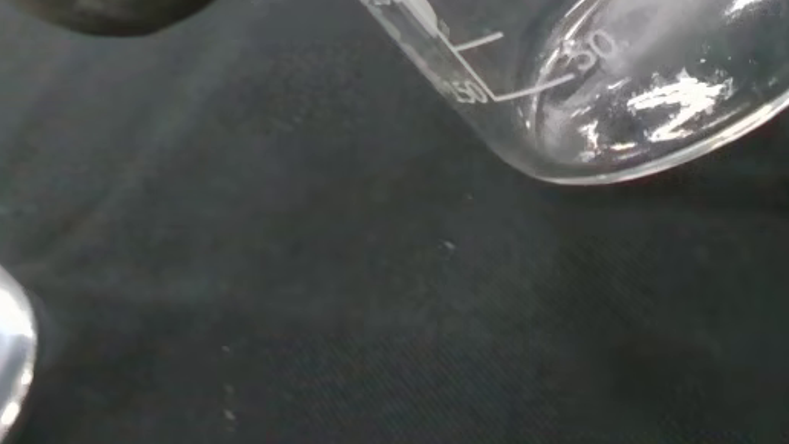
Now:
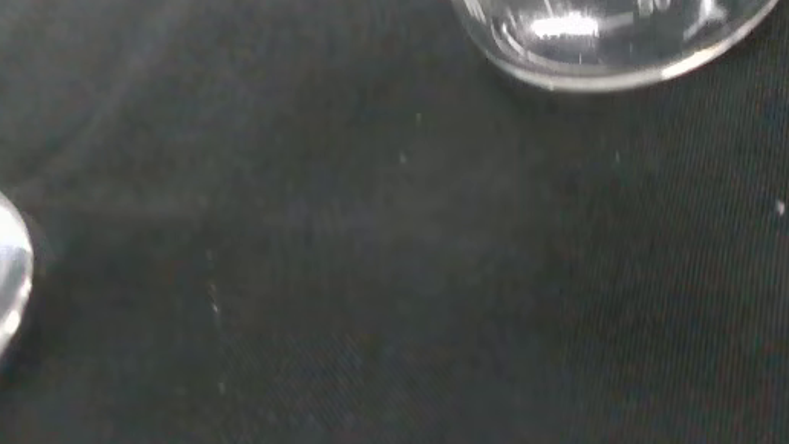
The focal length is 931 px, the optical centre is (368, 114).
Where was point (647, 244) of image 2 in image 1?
[741, 356]
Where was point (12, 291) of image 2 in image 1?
[11, 382]
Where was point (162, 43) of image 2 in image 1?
[191, 112]
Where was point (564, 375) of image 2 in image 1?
out of view
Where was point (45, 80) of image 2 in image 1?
[67, 149]
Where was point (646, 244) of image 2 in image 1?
[739, 356]
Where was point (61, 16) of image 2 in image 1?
[90, 82]
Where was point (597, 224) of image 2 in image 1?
[678, 329]
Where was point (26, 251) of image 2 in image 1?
[28, 338]
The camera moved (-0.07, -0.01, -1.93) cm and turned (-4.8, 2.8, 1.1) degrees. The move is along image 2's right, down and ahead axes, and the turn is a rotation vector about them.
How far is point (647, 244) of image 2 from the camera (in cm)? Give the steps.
In image 1: (741, 356)
Lens distortion: small
With the camera's turn undone = (741, 356) rotated by (4.8, -2.8, -1.1) degrees = (687, 264)
Disparity in x = 687 - 647 = 40 px
Pixels from centre = 687 - 368 = 319 px
Depth = (focal length * move right - pixels from centre * move ahead) / disparity = (931 * (-0.07) - 319 * (-1.93)) / 40 = (-65.17 - (-615.67)) / 40 = 550.5 / 40 = 13.8 cm
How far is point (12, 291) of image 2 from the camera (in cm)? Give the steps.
In image 1: (11, 382)
Lens distortion: small
With the camera's turn undone = (11, 382) rotated by (4.8, -2.8, -1.1) degrees = (-30, 311)
Disparity in x = -30 - 12 = -42 px
Pixels from centre = -30 - 368 = -398 px
Depth = (focal length * move right - pixels from centre * move ahead) / disparity = (931 * (-0.07) - (-398) * (-1.93)) / (-42) = (-65.17 - 768.14) / (-42) = -833.31 / (-42) = 19.8 cm
